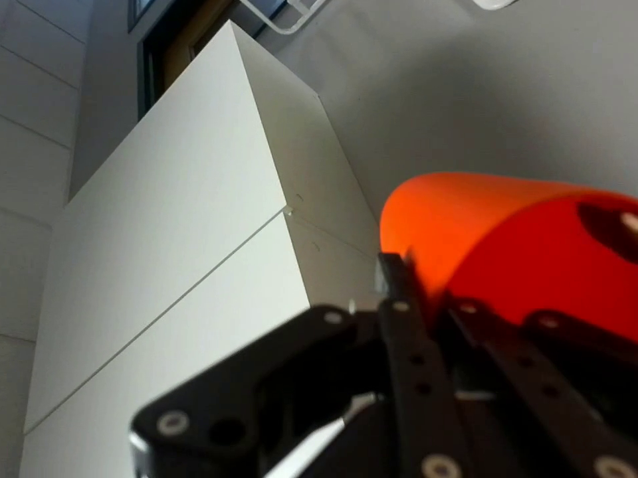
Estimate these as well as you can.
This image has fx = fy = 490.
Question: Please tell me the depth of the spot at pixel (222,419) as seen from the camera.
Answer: 8.7 cm

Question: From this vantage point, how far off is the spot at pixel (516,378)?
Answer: 9.3 cm

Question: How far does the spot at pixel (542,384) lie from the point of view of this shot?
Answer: 9.1 cm

